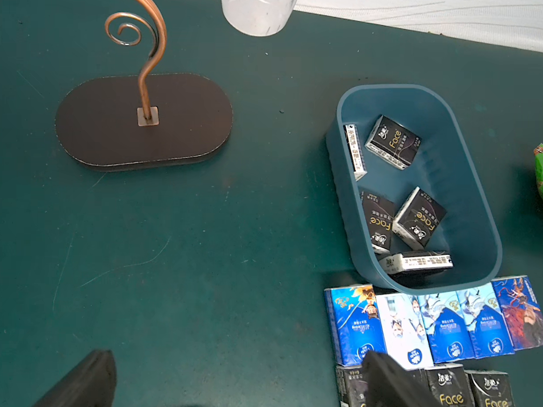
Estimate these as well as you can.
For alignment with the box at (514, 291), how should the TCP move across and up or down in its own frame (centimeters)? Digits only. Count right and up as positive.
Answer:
[33, -16]
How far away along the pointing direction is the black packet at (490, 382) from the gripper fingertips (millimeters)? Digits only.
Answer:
144
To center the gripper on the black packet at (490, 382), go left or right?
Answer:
right
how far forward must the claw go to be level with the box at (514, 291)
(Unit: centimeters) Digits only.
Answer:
21
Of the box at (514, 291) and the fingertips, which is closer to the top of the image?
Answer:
the box at (514, 291)
